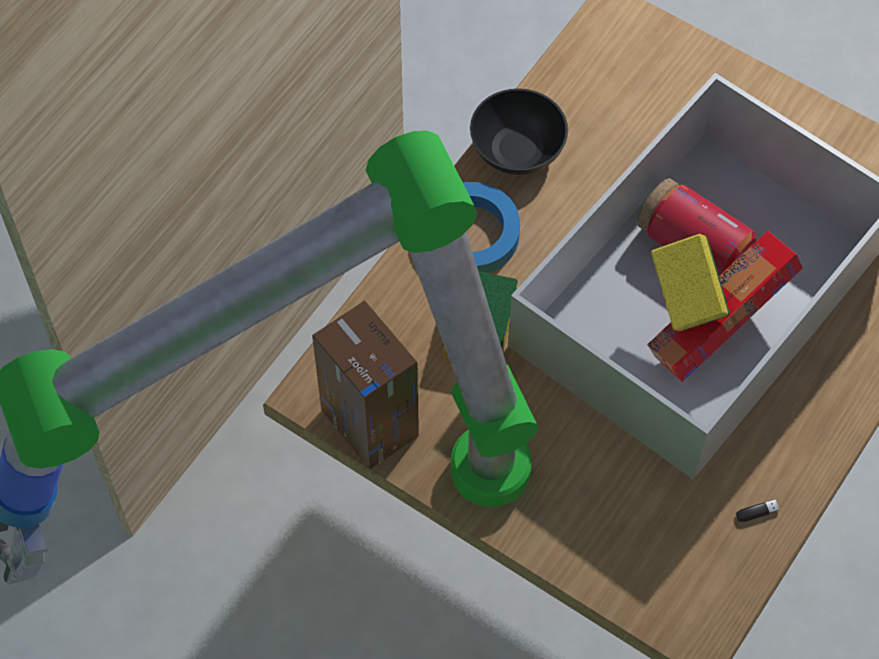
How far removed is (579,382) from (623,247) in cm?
20.3

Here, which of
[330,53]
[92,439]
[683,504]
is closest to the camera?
[92,439]

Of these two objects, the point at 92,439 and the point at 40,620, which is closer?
the point at 92,439

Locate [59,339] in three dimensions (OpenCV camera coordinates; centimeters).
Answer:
(-47.4, 1.2, 237.2)

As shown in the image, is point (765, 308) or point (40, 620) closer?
point (765, 308)

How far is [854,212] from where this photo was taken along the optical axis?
220.3cm

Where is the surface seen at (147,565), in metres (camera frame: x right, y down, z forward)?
(-0.449, 0.363, 2.933)

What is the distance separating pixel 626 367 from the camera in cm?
215.1

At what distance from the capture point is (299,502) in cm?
298.2

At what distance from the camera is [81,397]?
1528 mm

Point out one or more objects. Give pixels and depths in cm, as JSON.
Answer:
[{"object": "bowl", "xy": [518, 131], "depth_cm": 229.9}, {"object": "jar", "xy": [692, 218], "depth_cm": 215.9}]

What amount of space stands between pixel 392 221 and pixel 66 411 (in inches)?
11.88

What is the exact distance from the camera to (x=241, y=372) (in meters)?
2.99

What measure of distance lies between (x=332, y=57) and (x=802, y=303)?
81.4 centimetres

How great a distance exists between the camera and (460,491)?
2.07 m

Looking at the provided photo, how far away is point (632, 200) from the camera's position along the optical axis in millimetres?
2210

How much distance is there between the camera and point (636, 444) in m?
2.11

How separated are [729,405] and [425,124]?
1426 millimetres
